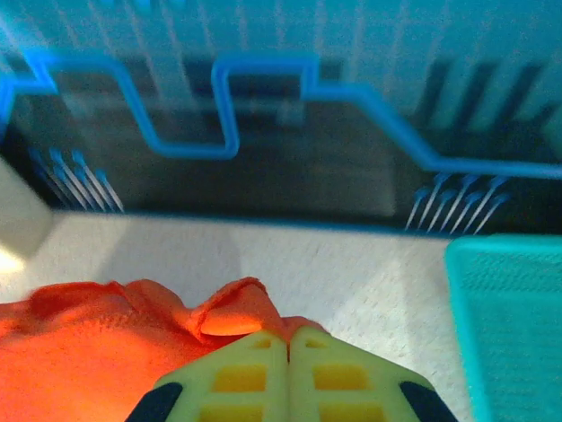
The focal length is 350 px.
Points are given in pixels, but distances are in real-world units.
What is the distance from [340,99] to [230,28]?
5.45 inches

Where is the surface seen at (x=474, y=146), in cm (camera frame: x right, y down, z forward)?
(23.6, -7.8, 42.5)

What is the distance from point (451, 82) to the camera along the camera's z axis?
36.1 centimetres

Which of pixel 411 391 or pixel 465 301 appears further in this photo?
pixel 465 301

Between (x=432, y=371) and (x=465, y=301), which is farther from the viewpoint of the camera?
(x=432, y=371)

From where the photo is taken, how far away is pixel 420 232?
1.882ft

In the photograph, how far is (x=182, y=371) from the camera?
0.220 ft

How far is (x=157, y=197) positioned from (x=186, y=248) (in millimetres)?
102

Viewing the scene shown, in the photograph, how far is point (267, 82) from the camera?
39.2cm

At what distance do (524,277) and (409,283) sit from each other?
15.0 centimetres

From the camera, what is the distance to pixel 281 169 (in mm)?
503

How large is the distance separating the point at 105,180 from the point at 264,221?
0.271 m

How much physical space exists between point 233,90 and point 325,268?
0.293m

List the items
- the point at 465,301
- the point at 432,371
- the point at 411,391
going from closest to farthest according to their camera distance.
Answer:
the point at 411,391
the point at 465,301
the point at 432,371

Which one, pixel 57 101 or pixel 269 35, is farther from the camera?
pixel 57 101

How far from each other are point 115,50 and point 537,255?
55.6 centimetres

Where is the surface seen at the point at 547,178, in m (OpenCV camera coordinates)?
(0.346, -0.043, 0.449)

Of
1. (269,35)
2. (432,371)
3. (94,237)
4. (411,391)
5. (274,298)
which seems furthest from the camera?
(94,237)

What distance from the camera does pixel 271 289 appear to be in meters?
0.528

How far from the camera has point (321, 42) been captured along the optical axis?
34.7 cm

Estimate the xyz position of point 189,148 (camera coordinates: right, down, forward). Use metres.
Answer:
(-0.127, -0.087, 0.492)

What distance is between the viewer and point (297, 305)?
0.511m

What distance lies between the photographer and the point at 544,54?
326 mm
